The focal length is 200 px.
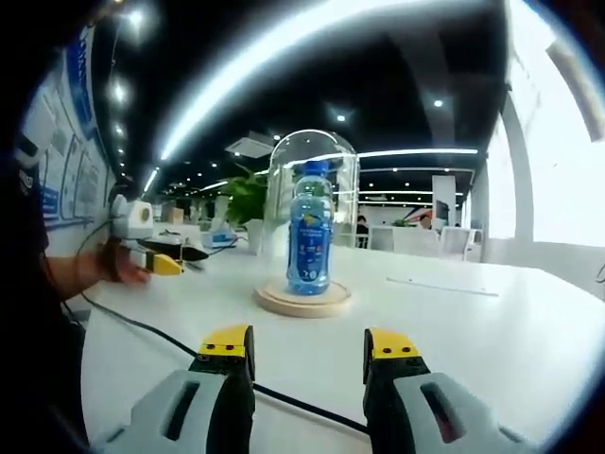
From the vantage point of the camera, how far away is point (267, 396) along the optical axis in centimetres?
10.3

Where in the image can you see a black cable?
(161,333)

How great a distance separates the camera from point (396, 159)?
4.085 meters

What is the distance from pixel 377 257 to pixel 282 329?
2.429 ft

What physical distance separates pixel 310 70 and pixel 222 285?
106.61 inches

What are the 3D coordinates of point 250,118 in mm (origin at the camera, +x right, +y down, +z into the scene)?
(-1072, -2064, 3064)

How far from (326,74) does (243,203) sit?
245.2cm

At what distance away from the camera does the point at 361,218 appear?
453.1 centimetres

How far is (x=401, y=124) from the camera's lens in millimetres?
2795

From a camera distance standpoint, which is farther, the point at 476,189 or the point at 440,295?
the point at 476,189

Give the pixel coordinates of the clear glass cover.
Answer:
(313, 151)

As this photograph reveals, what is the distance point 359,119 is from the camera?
2.920 metres

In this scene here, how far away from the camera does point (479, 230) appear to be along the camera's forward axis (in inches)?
119.43

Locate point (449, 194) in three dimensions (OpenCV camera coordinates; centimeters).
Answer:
(359.8, -102.1, 423.9)

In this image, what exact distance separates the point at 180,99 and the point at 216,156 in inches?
92.49

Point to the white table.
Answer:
(492, 331)

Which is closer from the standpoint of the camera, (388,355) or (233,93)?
(388,355)

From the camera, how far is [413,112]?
94.19 inches

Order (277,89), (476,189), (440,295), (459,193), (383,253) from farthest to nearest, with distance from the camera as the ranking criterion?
1. (459,193)
2. (476,189)
3. (277,89)
4. (383,253)
5. (440,295)

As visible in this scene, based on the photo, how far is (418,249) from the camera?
1.334m
